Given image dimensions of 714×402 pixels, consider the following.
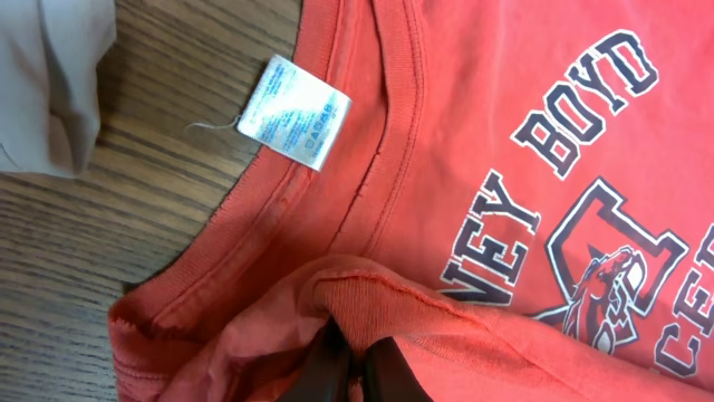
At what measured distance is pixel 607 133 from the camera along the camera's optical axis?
200 millimetres

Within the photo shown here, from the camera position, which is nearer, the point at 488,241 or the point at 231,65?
the point at 231,65

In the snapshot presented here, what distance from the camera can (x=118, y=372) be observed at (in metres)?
0.132

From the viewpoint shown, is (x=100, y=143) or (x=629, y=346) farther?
(x=629, y=346)

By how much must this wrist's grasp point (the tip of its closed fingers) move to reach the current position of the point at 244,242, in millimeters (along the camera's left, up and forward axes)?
(45, 17, 51)

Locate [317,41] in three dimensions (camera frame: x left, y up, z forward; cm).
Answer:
(1.6, 6.4, 14.5)

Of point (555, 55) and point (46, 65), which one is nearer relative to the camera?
point (46, 65)

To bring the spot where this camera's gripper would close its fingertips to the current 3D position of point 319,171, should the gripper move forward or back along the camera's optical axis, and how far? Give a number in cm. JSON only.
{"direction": "forward", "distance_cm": 5.6}

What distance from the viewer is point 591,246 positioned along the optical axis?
0.209m

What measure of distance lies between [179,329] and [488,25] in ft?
0.613

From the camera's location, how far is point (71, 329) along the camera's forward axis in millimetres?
133

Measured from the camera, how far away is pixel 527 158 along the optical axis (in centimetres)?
18.5

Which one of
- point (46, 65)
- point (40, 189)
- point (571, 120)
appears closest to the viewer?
point (46, 65)

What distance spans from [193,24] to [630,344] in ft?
0.996

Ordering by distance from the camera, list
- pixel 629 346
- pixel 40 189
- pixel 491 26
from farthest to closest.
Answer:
pixel 629 346 > pixel 491 26 > pixel 40 189

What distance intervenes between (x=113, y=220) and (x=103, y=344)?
4.9 cm

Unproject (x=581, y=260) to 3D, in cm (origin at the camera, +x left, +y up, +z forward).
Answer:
(-12.9, -3.4, 20.9)

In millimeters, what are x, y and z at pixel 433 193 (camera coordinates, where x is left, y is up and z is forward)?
(-35, 4, 171)

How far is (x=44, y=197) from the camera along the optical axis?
0.125 m

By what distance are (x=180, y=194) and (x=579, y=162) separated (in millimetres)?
199

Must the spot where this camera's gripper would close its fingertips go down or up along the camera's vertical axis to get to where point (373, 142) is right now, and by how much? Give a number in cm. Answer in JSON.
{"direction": "up", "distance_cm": 6.0}

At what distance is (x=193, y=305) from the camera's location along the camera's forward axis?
0.142 metres

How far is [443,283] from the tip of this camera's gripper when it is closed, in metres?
0.095

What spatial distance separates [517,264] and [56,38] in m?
0.207

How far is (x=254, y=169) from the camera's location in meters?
0.145

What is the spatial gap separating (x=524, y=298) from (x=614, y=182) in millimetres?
86

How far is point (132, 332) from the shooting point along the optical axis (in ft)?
0.443
